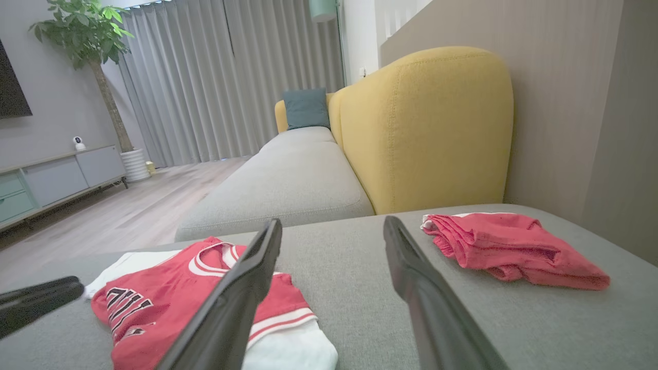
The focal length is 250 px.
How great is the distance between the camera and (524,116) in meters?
0.55

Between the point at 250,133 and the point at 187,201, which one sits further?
the point at 250,133

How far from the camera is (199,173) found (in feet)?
9.97

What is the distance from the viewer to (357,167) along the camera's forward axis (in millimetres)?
994

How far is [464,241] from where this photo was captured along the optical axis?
0.960 ft

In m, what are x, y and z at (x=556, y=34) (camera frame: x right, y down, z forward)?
(0.426, -0.323, 0.449)

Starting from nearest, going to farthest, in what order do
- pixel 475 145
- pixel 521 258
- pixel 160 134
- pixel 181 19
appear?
pixel 521 258
pixel 475 145
pixel 181 19
pixel 160 134

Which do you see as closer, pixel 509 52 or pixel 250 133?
pixel 509 52

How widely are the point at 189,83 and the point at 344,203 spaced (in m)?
3.71

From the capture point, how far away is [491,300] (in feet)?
0.87

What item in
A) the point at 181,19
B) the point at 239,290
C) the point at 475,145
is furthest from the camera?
the point at 181,19

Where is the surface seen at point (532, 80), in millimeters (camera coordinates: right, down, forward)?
(429, -266, 519)

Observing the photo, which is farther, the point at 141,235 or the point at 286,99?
the point at 286,99

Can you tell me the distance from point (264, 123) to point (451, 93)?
347.0cm

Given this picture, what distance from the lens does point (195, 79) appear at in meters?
3.37

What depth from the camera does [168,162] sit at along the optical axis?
376.9 cm

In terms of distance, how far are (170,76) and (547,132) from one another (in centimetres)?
415.0

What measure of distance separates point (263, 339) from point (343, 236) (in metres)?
0.23

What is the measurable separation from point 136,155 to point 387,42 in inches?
122.69

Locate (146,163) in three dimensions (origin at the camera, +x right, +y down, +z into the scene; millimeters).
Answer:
(-2380, -558, 3235)

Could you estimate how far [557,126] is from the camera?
47.9 cm

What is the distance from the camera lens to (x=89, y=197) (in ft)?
8.74

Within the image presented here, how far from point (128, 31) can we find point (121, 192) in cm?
218.9
